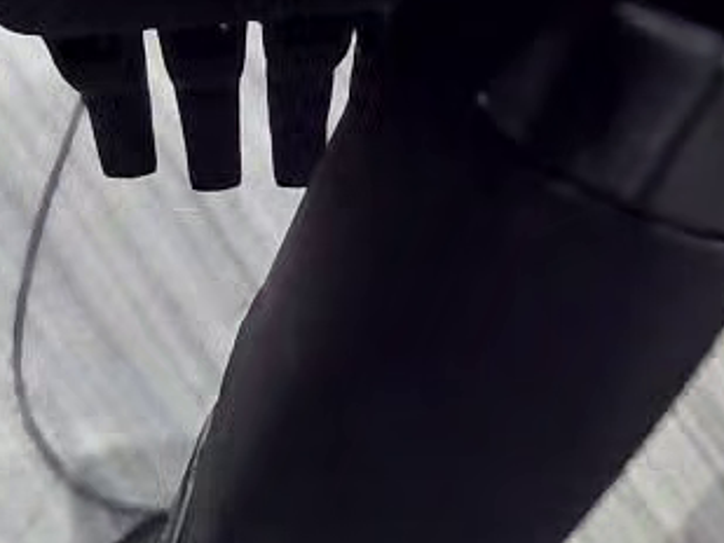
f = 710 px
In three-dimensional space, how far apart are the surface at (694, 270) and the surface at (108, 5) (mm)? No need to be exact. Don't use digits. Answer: fifty-five millimetres
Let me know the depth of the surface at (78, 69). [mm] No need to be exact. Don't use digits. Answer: one hundred ten millimetres
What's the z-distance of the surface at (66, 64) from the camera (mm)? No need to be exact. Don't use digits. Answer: one hundred eleven millimetres
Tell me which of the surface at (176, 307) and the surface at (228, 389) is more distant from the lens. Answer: the surface at (176, 307)
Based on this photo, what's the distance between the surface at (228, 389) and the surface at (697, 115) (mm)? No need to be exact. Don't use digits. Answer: fifty-seven millimetres
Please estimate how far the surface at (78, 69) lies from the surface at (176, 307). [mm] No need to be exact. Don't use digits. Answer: four hundred ninety-six millimetres
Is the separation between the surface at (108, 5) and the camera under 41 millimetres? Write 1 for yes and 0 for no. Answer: 0
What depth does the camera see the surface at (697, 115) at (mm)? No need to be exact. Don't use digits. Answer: forty-five millimetres
